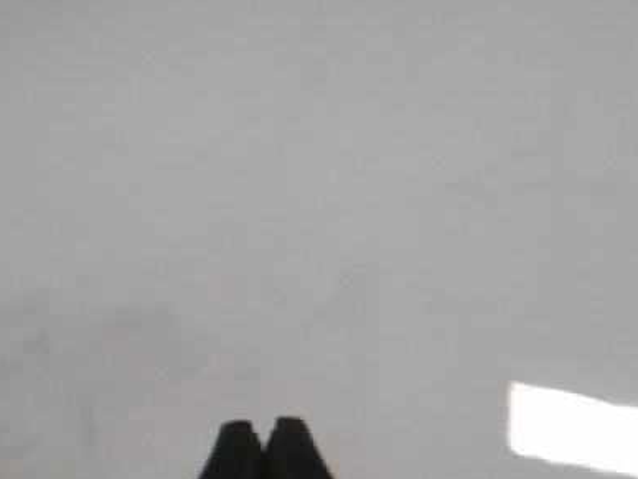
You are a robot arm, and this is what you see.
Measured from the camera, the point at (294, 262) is 33.6 cm away.
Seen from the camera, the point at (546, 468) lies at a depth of 25.4 cm.
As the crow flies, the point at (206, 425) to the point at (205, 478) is 21.0 cm.
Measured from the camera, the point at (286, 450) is 10.1 cm away.
